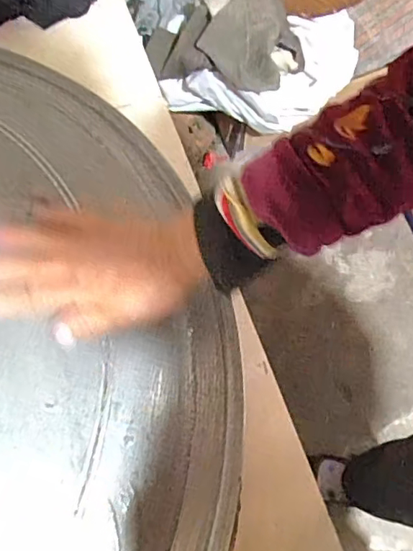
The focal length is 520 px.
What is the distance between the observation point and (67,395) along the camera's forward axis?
366 mm

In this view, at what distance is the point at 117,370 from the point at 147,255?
8.7 cm

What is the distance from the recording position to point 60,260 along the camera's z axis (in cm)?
38.6

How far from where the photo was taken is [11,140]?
46.9 cm

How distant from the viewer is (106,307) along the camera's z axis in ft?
1.211

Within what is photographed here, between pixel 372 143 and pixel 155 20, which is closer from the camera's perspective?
pixel 372 143

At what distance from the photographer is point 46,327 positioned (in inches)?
14.74

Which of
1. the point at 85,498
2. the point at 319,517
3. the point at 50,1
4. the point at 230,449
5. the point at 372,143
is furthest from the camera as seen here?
the point at 50,1

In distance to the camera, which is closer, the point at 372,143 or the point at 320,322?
the point at 372,143

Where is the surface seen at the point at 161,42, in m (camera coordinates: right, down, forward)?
(-0.096, -0.495, 1.087)

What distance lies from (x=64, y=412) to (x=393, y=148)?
0.271m

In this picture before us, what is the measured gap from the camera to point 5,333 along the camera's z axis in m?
0.373

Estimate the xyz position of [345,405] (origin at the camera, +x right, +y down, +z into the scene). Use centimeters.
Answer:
(29.4, 27.5, 112.3)

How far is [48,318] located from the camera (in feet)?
1.228

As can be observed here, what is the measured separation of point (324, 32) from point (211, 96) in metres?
0.320

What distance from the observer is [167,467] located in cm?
37.6

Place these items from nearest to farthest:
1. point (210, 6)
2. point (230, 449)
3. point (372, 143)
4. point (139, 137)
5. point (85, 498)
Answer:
1. point (372, 143)
2. point (85, 498)
3. point (230, 449)
4. point (139, 137)
5. point (210, 6)

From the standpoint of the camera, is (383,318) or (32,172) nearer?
(32,172)

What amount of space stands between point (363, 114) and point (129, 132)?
277mm

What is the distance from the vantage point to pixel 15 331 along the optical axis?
14.71 inches

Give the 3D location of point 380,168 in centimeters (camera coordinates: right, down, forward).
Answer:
(10.1, -6.2, 30.3)

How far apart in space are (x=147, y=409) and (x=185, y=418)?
32 mm

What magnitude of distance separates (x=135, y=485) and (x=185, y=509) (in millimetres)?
44
